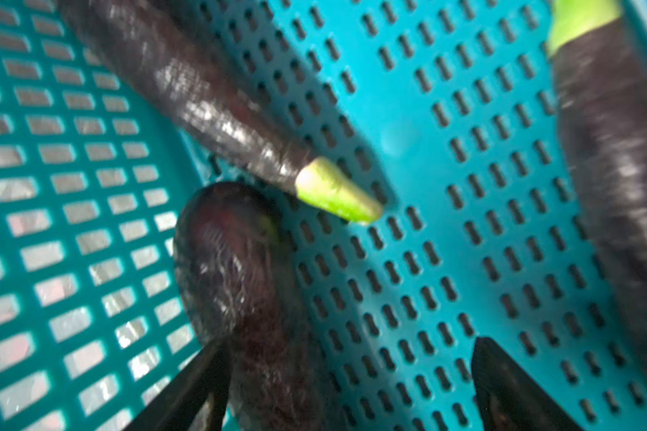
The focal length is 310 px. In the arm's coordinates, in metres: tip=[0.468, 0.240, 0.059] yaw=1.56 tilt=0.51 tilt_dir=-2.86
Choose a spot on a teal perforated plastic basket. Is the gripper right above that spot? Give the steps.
Teal perforated plastic basket: pixel (381, 19)
Where the gripper would land: (366, 310)
Offset right in the picture ≈ 0.006 m
Offset up in the picture ≈ 0.117 m
Picture right, in the arm's axes = (cos(yaw), sin(yaw)) = (cos(1.56), sin(1.56)) = (0.011, 1.000)
Picture up, in the arm's axes = (-sin(yaw), cos(yaw)) = (-1.000, 0.011)
Move = offset right × picture right + offset up × picture up = 0.006 × (0.011, 1.000) + 0.117 × (-1.000, 0.011) = (-0.117, 0.007) m
New position = tip + move = (0.468, 0.240) + (-0.117, 0.007) = (0.351, 0.247) m
Distance to move = √((-0.117)² + 0.007²) = 0.117 m
Lined up (within 0.02 m)? 0.117 ≥ 0.02, so no
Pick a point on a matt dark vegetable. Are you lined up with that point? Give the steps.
Matt dark vegetable: pixel (234, 273)
Where the gripper would land: (366, 310)
Offset right in the picture ≈ -0.044 m
Offset up in the picture ≈ 0.021 m
Picture right, in the arm's axes = (cos(yaw), sin(yaw)) = (cos(1.56), sin(1.56)) = (0.011, 1.000)
Picture up, in the arm's axes = (-sin(yaw), cos(yaw)) = (-1.000, 0.011)
Move = offset right × picture right + offset up × picture up = -0.044 × (0.011, 1.000) + 0.021 × (-1.000, 0.011) = (-0.021, -0.044) m
New position = tip + move = (0.468, 0.240) + (-0.021, -0.044) = (0.447, 0.196) m
Distance to move = √((-0.021)² + (-0.044)²) = 0.049 m
Lined up (within 0.02 m)? 0.049 ≥ 0.02, so no
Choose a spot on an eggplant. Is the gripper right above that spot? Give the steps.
Eggplant: pixel (127, 15)
Where the gripper would land: (366, 310)
Offset right in the picture ≈ -0.082 m
Offset up in the picture ≈ 0.107 m
Picture right, in the arm's axes = (cos(yaw), sin(yaw)) = (cos(1.56), sin(1.56)) = (0.011, 1.000)
Picture up, in the arm's axes = (-sin(yaw), cos(yaw)) = (-1.000, 0.011)
Move = offset right × picture right + offset up × picture up = -0.082 × (0.011, 1.000) + 0.107 × (-1.000, 0.011) = (-0.108, -0.081) m
New position = tip + move = (0.468, 0.240) + (-0.108, -0.081) = (0.360, 0.159) m
Distance to move = √((-0.108)² + (-0.081)²) = 0.135 m
Lined up (within 0.02 m)? 0.135 ≥ 0.02, so no
